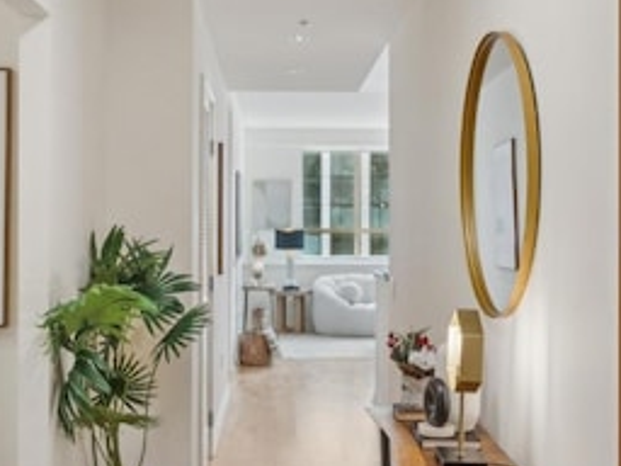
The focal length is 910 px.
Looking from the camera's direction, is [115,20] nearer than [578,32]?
No

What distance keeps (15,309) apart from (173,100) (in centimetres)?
137

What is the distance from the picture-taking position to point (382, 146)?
12.0 metres

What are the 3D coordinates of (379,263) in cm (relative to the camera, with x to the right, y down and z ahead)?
(87, 38, 1184)

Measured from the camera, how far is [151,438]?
13.5ft

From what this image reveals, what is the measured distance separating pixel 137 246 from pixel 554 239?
202cm

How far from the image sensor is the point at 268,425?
21.0 ft

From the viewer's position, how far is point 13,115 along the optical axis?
3096 mm

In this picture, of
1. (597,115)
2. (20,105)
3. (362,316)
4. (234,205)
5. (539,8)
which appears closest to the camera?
(597,115)

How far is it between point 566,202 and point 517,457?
2.73ft

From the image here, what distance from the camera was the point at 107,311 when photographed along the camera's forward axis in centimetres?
311

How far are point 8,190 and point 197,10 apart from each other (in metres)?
1.61

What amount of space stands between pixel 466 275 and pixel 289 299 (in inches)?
328

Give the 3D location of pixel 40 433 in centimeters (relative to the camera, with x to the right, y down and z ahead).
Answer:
(-91, 67, 300)

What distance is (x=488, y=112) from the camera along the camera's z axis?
285 centimetres

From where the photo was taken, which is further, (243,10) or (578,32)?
(243,10)

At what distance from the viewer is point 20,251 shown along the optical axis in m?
2.97

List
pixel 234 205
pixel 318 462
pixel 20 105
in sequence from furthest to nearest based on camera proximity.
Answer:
pixel 234 205 > pixel 318 462 > pixel 20 105

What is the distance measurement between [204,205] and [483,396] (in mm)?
2463

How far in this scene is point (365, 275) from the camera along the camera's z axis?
1164cm

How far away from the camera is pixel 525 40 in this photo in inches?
95.4

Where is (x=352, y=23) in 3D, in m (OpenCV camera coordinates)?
(0.23, -1.17, 5.04)

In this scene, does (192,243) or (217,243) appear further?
(217,243)
